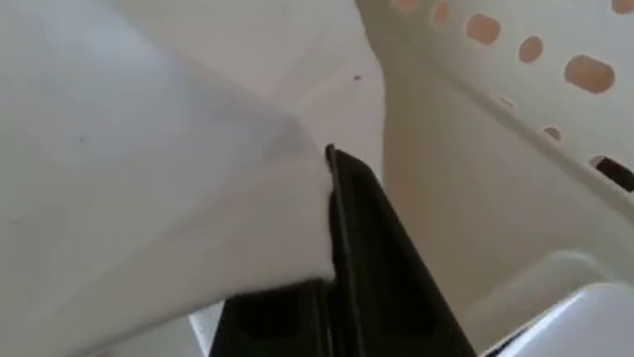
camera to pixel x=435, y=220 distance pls Pixel x=435, y=220 sits about 26.6cm away.
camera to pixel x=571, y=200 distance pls Pixel x=571, y=200 sits about 24.6cm away.
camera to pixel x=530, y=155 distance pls Pixel x=530, y=155 sits about 26.1cm away.
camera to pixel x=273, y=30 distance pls Pixel x=273, y=30 sits about 19.2cm away.
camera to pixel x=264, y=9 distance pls Pixel x=264, y=9 sits about 19.5cm away.
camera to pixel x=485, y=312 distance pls Pixel x=485, y=312 sits about 24.1cm away.
